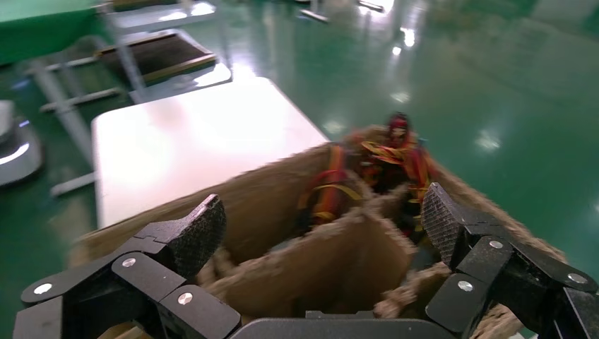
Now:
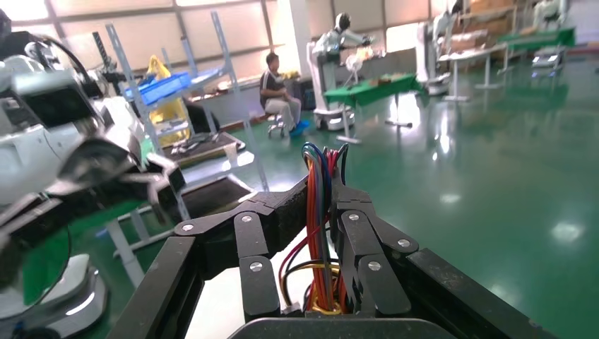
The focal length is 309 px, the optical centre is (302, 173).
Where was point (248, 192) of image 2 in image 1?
[204, 54]
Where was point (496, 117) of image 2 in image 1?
[465, 18]
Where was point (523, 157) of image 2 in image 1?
[478, 63]
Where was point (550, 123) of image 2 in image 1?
[512, 32]
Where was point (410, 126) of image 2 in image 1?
[382, 10]
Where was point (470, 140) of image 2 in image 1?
[434, 38]
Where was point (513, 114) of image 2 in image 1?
[482, 17]
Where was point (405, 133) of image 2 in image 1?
[375, 18]
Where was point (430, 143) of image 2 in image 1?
[396, 34]
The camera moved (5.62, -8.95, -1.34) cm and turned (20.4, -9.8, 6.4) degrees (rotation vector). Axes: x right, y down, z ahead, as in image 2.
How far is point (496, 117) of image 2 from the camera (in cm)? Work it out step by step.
Same point in image 1: (465, 18)
Lens distortion: small
With the camera's turn undone = (465, 18) rotated by (-20.4, 9.8, -6.4) degrees = (502, 112)
Parallax in x = 502 - 496 = 6 px, too small to triangulate
Estimated depth ≈ 388.3 cm
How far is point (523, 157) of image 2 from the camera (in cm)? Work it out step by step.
Same point in image 1: (478, 63)
Lens distortion: small
With the camera's turn undone = (478, 63) rotated by (-20.4, 9.8, -6.4) degrees = (531, 149)
Parallax in x = 531 - 523 = 8 px, too small to triangulate
Estimated depth ≈ 280.5 cm
